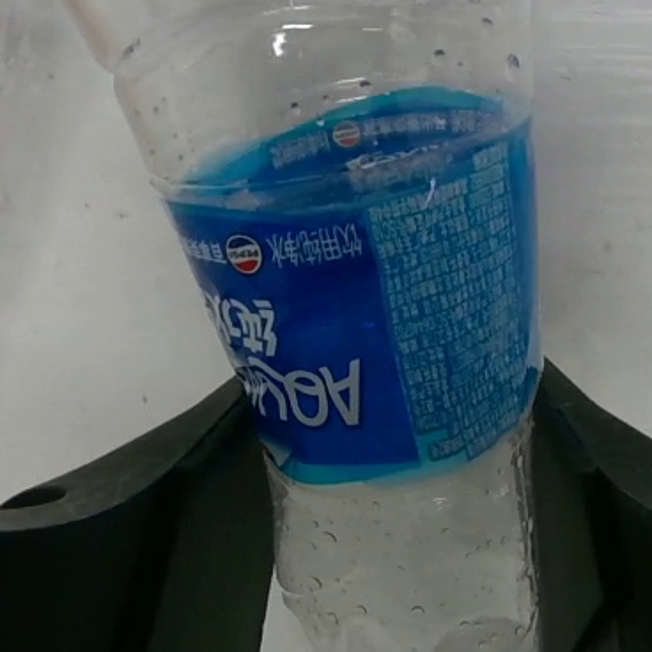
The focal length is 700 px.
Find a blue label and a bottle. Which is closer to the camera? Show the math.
Blue label: pixel (360, 247), depth ~ 8.8 cm
Bottle: pixel (302, 9), depth ~ 14.8 cm
Comparison: 8.8 < 14.8
Answer: blue label
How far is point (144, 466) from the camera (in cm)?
8.6
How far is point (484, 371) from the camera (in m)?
0.102
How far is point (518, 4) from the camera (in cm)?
14.1
